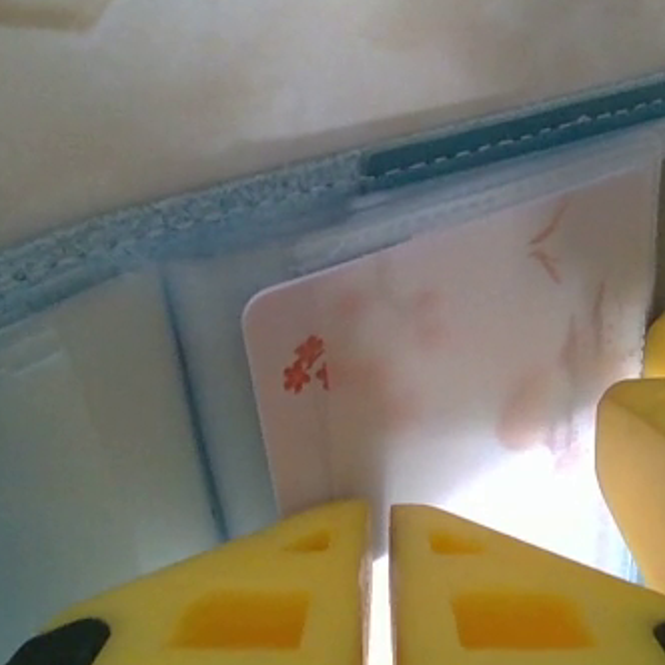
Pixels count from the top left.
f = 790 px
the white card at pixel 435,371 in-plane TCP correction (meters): right: 0.006, up: 0.018
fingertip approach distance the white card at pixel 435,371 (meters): 0.010
